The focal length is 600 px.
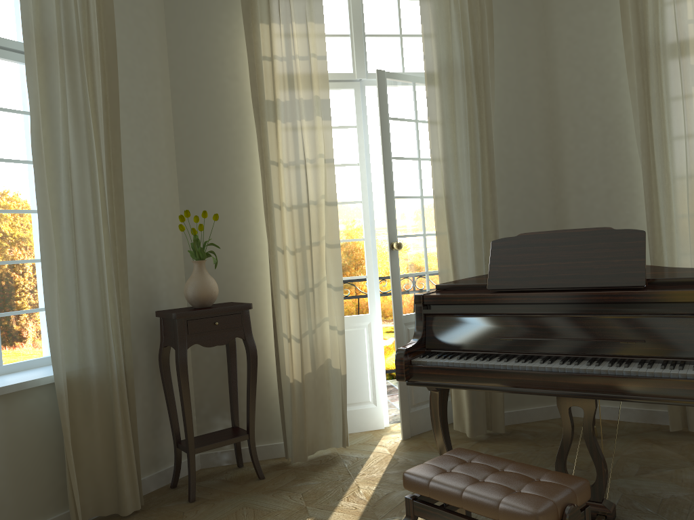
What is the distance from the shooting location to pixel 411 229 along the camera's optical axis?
451cm

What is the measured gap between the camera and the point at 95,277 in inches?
129

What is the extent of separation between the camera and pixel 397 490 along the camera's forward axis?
11.4 ft

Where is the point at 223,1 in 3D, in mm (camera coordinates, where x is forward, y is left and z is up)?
(4107, 841, 1771)

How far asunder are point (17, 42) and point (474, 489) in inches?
135

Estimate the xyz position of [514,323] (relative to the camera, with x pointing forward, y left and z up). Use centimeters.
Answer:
(288, -80, -31)

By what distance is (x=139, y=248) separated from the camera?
377 cm

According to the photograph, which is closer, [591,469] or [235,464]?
[591,469]

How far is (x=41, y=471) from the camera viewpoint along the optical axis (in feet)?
10.4

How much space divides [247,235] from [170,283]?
60 cm

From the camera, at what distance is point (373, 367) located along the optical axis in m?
4.65

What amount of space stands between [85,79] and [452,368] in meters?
2.48

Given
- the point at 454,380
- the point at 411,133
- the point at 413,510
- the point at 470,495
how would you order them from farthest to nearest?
the point at 411,133 > the point at 454,380 > the point at 413,510 > the point at 470,495

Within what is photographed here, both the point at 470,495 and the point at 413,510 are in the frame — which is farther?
the point at 413,510

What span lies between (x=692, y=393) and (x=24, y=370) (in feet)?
11.0

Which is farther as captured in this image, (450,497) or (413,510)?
(413,510)

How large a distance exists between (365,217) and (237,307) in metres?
1.37

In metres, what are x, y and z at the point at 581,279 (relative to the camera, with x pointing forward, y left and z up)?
(2.77, -1.08, -0.09)

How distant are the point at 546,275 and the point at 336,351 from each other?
1.72 metres

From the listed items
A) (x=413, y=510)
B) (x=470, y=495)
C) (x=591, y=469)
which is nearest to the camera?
(x=470, y=495)

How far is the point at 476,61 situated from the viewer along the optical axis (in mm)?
4312

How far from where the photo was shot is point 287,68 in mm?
4005

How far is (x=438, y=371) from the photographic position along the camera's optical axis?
2875mm
